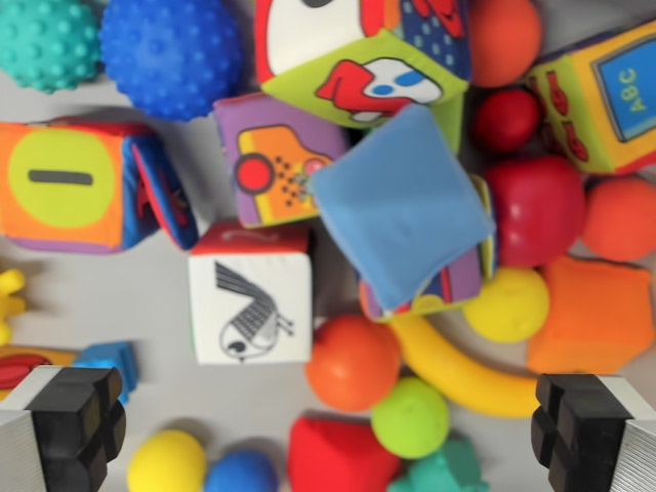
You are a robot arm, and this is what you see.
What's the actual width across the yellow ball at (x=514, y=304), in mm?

59 mm

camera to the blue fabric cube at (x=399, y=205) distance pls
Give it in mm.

272 mm

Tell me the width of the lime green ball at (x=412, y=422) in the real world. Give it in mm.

55 mm

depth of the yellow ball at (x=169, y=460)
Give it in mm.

406 mm

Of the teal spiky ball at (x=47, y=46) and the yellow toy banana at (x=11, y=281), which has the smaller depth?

the teal spiky ball

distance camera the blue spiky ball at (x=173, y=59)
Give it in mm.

297 mm

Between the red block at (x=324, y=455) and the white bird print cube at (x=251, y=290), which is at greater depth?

the red block

